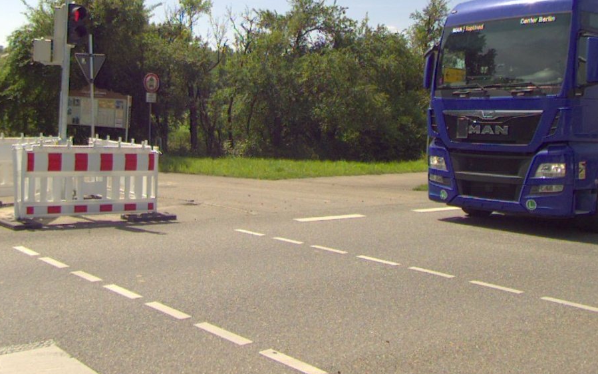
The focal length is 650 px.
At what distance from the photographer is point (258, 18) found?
81.1 feet

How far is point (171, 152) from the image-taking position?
22997 mm

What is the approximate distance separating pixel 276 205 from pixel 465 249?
4.03m

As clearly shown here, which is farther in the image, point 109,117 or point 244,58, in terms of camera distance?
point 244,58

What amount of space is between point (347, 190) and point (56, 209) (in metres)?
7.36

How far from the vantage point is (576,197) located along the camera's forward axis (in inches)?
411

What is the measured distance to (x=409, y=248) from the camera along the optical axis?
28.0 ft

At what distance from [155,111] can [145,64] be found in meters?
1.64

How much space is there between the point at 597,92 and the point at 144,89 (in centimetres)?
1386

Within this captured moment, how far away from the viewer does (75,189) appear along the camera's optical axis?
41.0 feet

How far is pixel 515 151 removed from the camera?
11.0m

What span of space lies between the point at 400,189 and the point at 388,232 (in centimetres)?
641

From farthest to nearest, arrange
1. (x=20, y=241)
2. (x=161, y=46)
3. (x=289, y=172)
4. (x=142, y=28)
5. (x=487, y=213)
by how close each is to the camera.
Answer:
1. (x=142, y=28)
2. (x=161, y=46)
3. (x=289, y=172)
4. (x=487, y=213)
5. (x=20, y=241)

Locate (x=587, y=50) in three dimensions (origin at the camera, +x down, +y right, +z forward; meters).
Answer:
(-1.98, 4.24, 10.32)

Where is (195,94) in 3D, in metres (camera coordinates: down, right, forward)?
(-3.51, -4.17, 25.64)

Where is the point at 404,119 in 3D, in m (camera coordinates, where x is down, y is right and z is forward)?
(-2.72, 4.26, 27.81)

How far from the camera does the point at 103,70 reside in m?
21.3

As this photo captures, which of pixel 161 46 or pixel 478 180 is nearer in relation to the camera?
pixel 478 180

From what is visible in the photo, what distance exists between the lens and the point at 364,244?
8.47 m

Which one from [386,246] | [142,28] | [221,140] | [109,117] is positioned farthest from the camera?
[221,140]

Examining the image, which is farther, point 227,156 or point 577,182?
point 227,156

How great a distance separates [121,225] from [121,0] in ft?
42.3

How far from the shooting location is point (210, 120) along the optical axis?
2433cm
